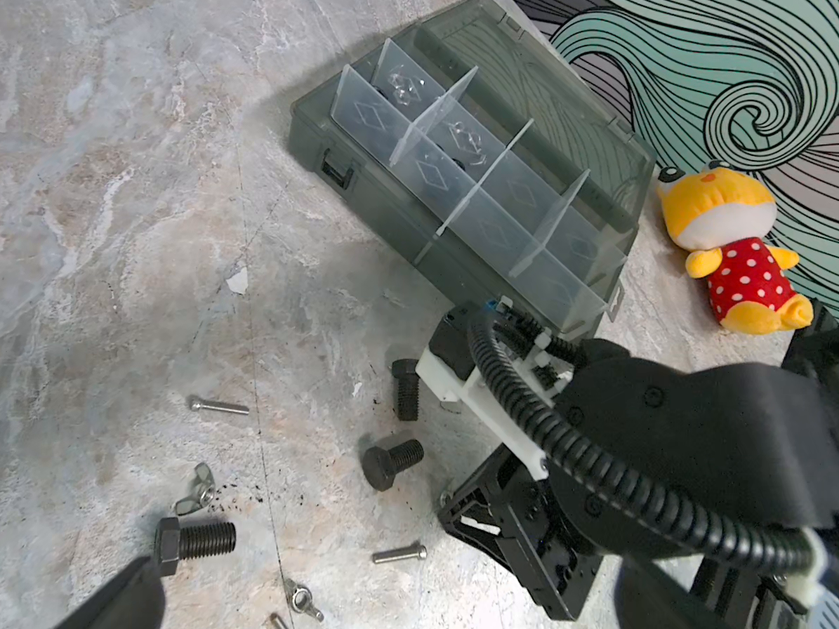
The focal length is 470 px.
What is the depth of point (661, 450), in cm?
14.4
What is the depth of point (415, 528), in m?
0.319
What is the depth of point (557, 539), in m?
0.231
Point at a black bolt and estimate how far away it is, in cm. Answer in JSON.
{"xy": [383, 462], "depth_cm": 30.6}
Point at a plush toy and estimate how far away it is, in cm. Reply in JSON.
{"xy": [716, 206], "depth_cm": 51.1}
